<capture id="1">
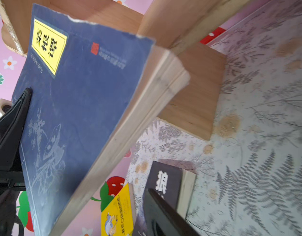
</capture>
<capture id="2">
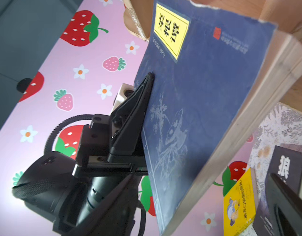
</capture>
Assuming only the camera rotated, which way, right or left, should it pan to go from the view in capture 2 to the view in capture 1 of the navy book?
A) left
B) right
B
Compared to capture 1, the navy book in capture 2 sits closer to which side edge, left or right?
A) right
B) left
A
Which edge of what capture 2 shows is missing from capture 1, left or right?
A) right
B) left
B
